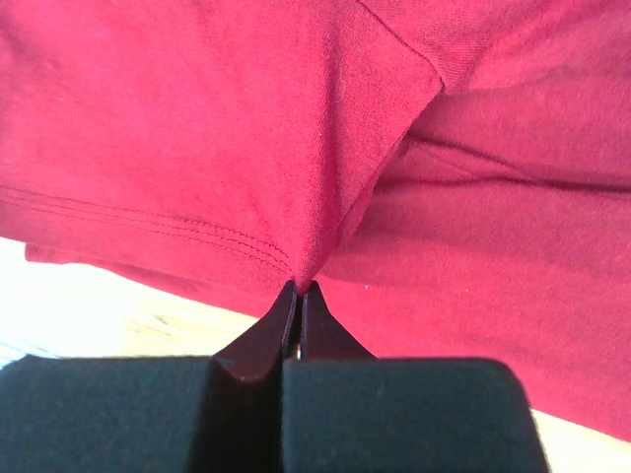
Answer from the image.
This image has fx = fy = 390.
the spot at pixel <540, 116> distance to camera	5.1 in.
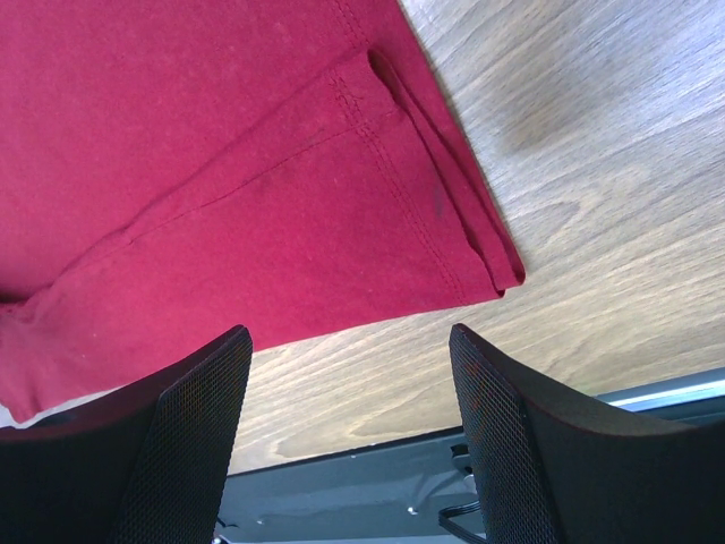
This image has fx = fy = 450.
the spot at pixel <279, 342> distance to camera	12.4 in.
